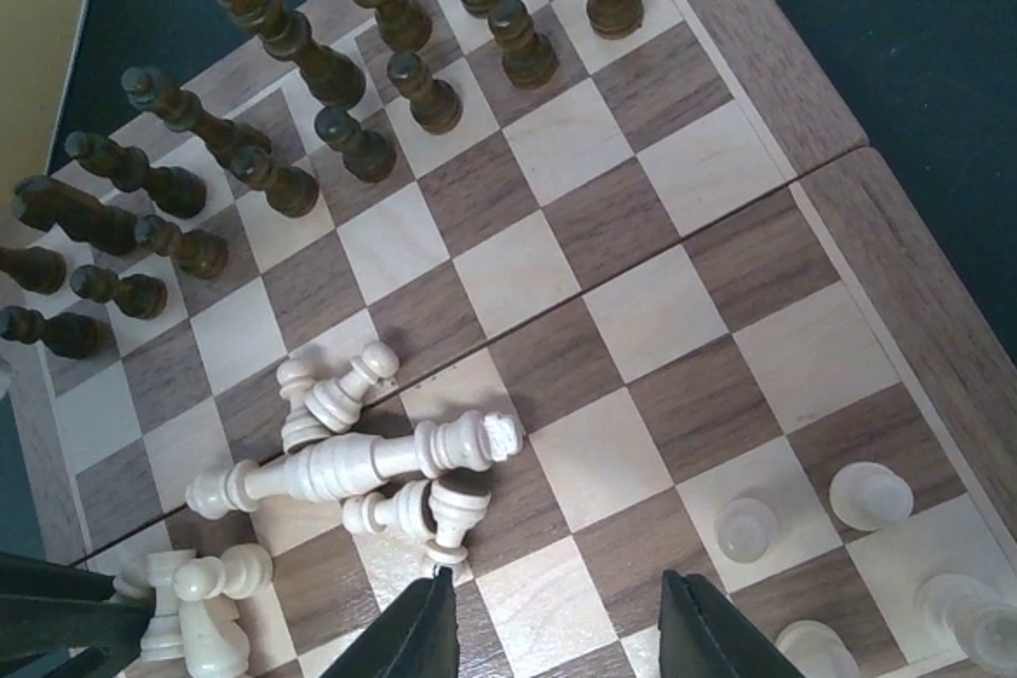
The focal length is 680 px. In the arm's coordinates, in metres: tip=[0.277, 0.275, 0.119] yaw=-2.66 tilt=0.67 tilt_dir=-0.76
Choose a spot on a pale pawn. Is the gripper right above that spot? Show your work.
Pale pawn: at (334, 401)
Spot straight below the gripper: (636, 558)
Gap right in the picture ≈ -0.082 m
Gap up in the picture ≈ 0.043 m
Picture right, in the arm's axes = (cos(yaw), sin(yaw)) = (cos(-2.66), sin(-2.66)) = (-0.886, -0.463)
Picture up, in the arm's axes = (-sin(yaw), cos(yaw)) = (0.463, -0.886)
Move = gap right × picture right + gap up × picture up = -0.082 × (-0.886, -0.463) + 0.043 × (0.463, -0.886) = (0.093, 0.000) m
New position = tip + move = (0.277, 0.275) + (0.093, 0.000) = (0.370, 0.275) m
Distance to move = √(0.093² + 0.000²) = 0.093 m
Lined up (within 0.02 m)? 0.093 ≥ 0.02, so no
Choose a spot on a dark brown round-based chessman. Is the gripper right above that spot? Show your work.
Dark brown round-based chessman: at (434, 101)
Spot straight below the gripper: (636, 558)
Gap right in the picture ≈ -0.054 m
Gap up in the picture ≈ 0.131 m
Picture right, in the arm's axes = (cos(yaw), sin(yaw)) = (cos(-2.66), sin(-2.66)) = (-0.886, -0.463)
Picture up, in the arm's axes = (-sin(yaw), cos(yaw)) = (0.463, -0.886)
Move = gap right × picture right + gap up × picture up = -0.054 × (-0.886, -0.463) + 0.131 × (0.463, -0.886) = (0.108, -0.091) m
New position = tip + move = (0.277, 0.275) + (0.108, -0.091) = (0.385, 0.184) m
Distance to move = √(0.108² + (-0.091)²) = 0.141 m
Lined up (within 0.02 m)? 0.141 ≥ 0.02, so no
